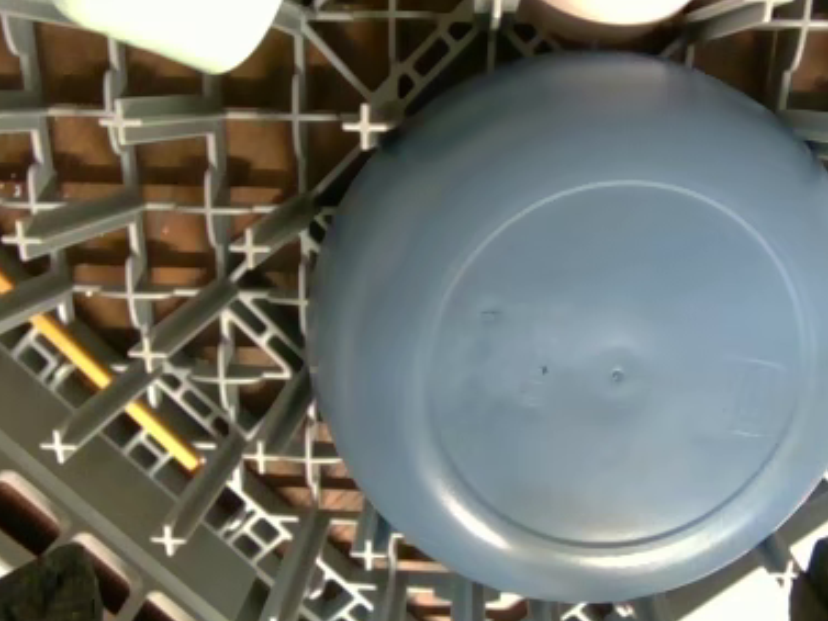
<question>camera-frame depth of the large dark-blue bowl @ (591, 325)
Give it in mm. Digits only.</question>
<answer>214</answer>
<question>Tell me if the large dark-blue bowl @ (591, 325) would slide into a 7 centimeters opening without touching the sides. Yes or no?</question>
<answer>No.</answer>
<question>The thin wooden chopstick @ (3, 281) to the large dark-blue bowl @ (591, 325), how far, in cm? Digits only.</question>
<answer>25.6</answer>
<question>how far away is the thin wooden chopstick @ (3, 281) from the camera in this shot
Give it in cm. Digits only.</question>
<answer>31.1</answer>
